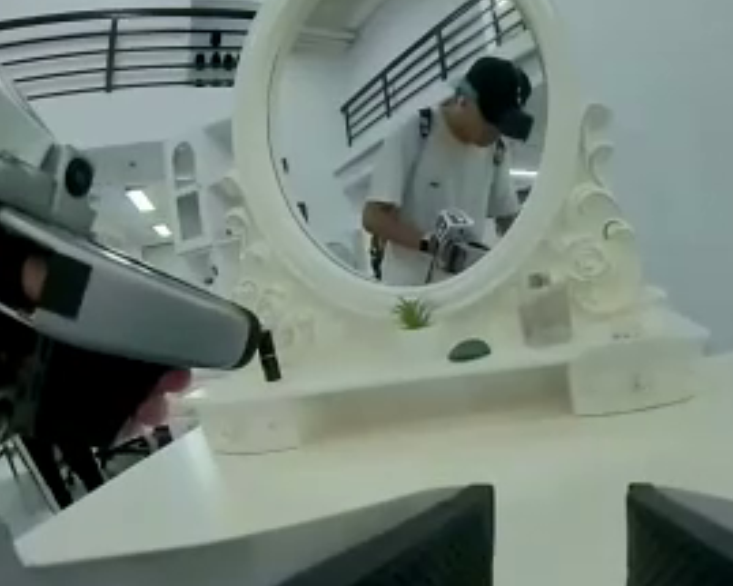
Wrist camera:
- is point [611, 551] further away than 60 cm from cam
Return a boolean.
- false
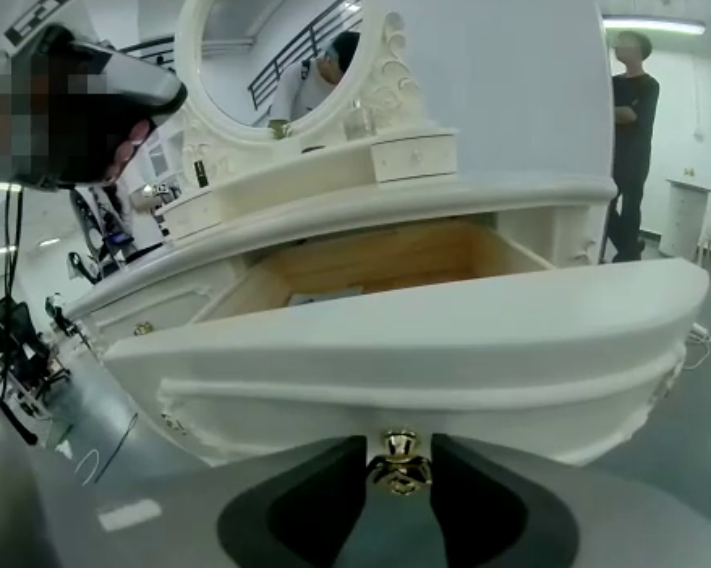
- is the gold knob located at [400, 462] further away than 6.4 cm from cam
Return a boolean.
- true
